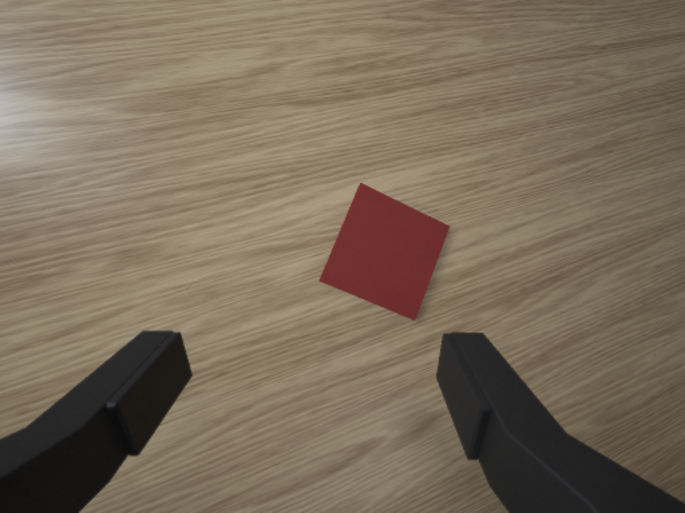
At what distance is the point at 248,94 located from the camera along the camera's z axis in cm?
15.7

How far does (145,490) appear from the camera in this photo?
0.14 meters

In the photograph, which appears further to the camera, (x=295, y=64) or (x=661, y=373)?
(x=661, y=373)

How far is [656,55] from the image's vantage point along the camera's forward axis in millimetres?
222

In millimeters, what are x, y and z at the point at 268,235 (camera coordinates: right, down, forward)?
(-42, -12, 156)

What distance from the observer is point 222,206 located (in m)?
0.15

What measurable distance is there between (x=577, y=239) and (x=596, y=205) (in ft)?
0.10

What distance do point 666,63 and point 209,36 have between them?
34.8cm

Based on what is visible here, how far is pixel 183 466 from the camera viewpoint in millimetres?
142

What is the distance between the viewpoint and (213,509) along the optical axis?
14.4cm

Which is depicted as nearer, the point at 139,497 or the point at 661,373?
the point at 139,497

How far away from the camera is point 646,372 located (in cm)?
20.4

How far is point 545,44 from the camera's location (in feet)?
0.66

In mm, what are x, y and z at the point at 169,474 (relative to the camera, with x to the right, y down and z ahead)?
(-89, 112, 140)

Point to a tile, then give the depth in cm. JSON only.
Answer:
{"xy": [385, 253], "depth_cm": 16.6}

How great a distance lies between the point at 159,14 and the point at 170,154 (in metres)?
0.08

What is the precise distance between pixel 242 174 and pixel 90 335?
0.11 m

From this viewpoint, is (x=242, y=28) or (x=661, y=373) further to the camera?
(x=661, y=373)
